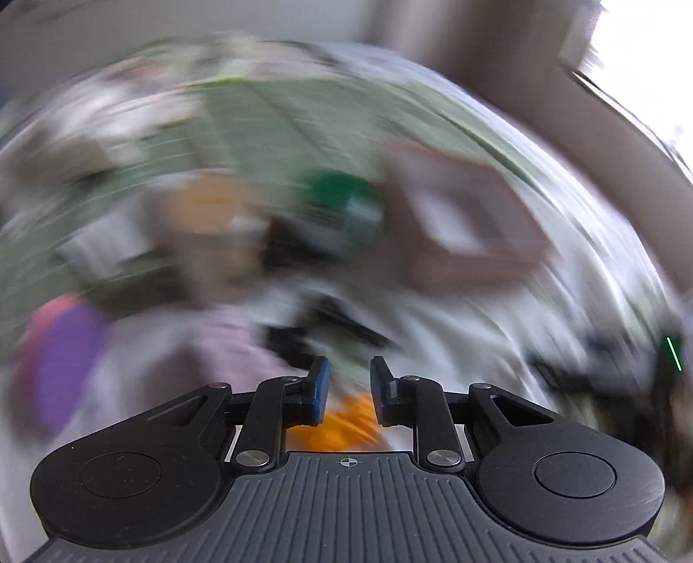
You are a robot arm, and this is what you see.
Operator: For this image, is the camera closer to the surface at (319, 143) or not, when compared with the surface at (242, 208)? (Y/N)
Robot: N
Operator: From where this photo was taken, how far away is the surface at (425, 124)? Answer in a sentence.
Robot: The surface at (425, 124) lies at roughly 0.618 metres from the camera.
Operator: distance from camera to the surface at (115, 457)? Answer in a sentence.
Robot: In camera coordinates, the surface at (115, 457) has a depth of 0.050 metres.
